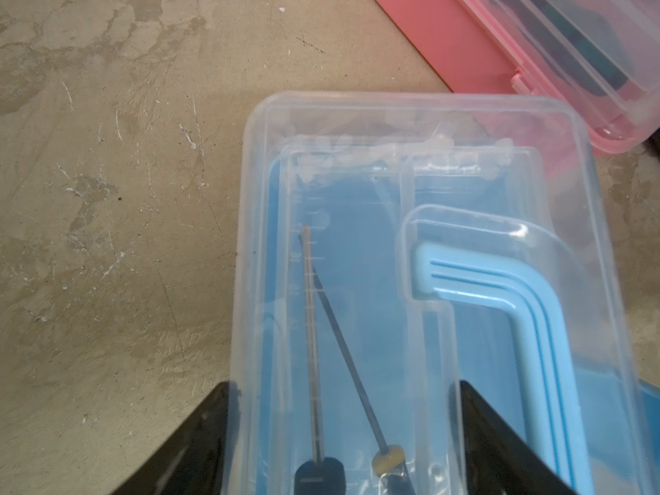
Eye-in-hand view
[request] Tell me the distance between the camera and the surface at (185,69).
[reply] 25.6cm
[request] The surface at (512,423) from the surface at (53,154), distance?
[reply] 39.4cm
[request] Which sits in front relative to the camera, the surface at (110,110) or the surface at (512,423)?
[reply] the surface at (512,423)
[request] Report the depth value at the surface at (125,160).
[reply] 23.7cm
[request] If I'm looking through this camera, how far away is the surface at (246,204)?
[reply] 23.3cm
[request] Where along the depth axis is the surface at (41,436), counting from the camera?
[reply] 19.8cm
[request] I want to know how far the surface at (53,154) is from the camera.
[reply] 23.7cm
